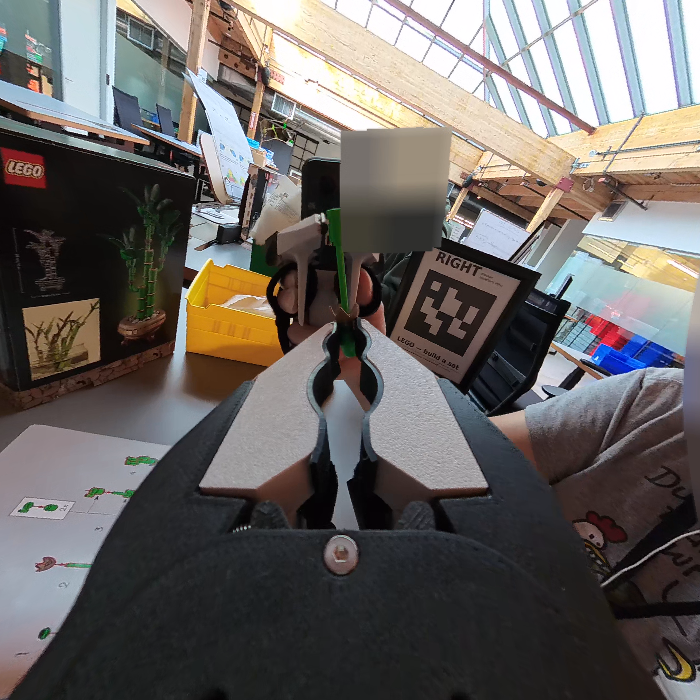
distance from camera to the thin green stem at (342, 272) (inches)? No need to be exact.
5

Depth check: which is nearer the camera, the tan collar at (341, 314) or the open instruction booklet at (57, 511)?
tan collar

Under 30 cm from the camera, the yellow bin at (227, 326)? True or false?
False.

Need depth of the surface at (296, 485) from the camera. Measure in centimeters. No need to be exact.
7

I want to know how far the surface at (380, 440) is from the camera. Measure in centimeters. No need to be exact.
8

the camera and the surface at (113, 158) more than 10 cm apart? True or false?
True.

